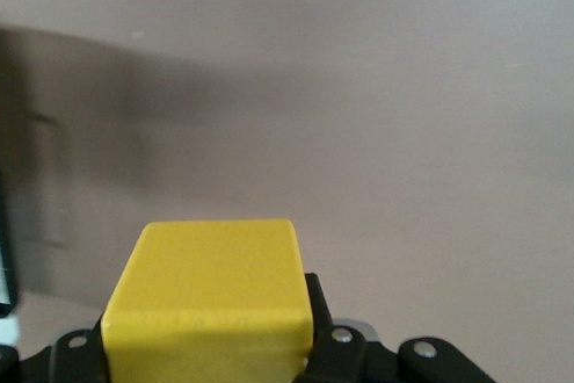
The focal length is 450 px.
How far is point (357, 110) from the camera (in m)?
0.37
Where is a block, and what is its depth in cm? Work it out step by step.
Location: (208, 319)
Endpoints: (104, 313), (311, 313)
Size in pixels = 311 − 104 = 207 px
Physical size ≈ 5.0 cm
Depth = focal length × physical size ÷ size in pixels = 450 × 5.0 ÷ 207 = 10.9 cm
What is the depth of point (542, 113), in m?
0.33
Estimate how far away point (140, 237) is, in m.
0.14
